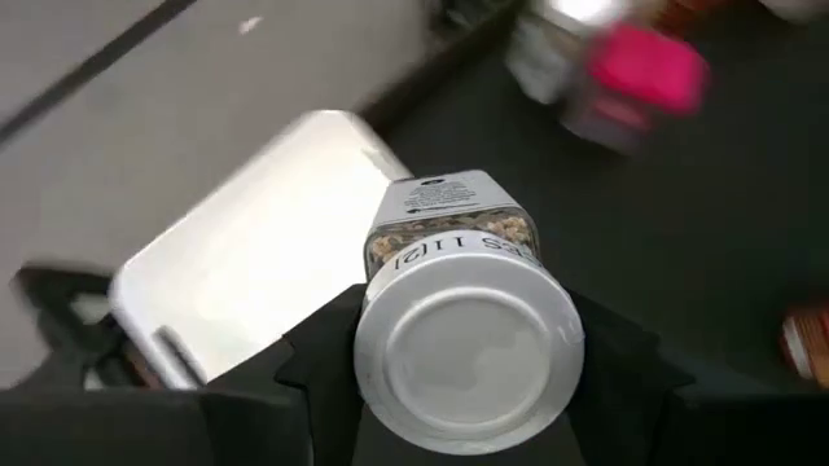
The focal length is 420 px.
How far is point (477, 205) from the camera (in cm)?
11.0
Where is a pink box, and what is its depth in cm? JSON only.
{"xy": [640, 86], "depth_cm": 28.2}
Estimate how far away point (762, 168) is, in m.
0.35
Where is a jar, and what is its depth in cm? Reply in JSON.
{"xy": [459, 201], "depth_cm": 11.5}
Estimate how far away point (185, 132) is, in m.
1.29
